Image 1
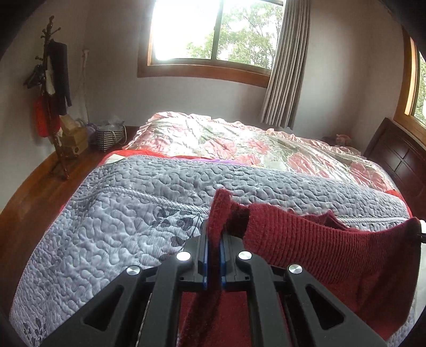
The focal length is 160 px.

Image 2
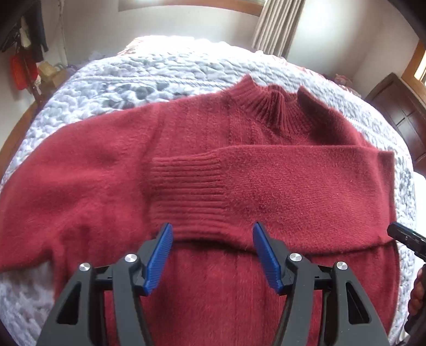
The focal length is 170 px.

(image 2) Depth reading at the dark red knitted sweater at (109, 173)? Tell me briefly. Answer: Somewhere near 5.2 inches.
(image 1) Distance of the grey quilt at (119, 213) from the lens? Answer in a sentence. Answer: I'd estimate 10.2 inches.
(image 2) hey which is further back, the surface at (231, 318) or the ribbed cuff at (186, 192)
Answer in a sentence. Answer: The ribbed cuff at (186, 192) is the farther one.
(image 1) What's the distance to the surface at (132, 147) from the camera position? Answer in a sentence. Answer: It's 33.1 inches away.
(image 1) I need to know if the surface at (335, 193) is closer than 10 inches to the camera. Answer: No
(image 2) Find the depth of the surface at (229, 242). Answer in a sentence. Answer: Its depth is about 4.9 inches.
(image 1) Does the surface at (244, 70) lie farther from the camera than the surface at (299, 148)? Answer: Yes
